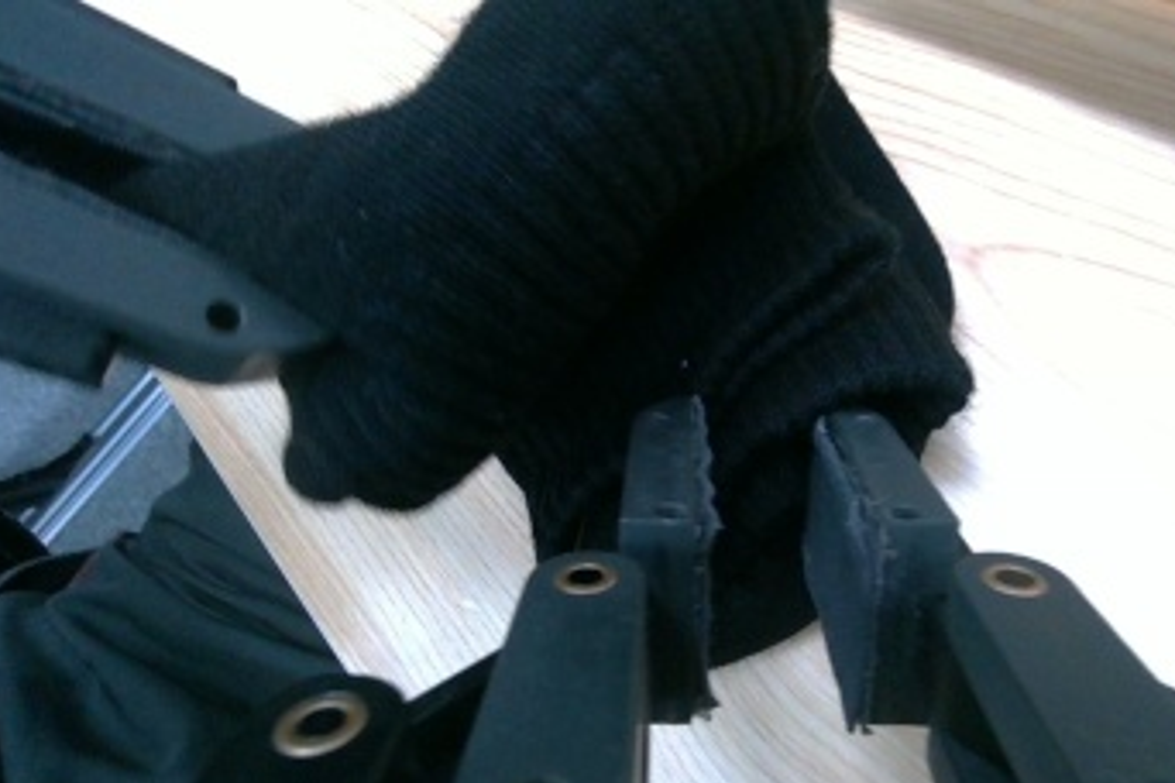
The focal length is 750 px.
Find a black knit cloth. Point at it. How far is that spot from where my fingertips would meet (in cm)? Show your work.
Where the fingertips would meet: at (748, 455), depth: about 11.2 cm
Black knit cloth: at (613, 231), depth: about 7.5 cm
Forward = object depth - fingertip depth = 7.5 - 11.2 = -3.7 cm
Right of the fingertips: about -1.6 cm
Down from the fingertips: about -2.5 cm
Straight-line distance = sqrt(forward^2 + right^2 + down^2) = sqrt((-3.7)^2 + (-1.6)^2 + (-2.5)^2) = 4.7 cm
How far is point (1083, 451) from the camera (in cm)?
11.2
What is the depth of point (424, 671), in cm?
13.5
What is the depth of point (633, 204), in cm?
7.6
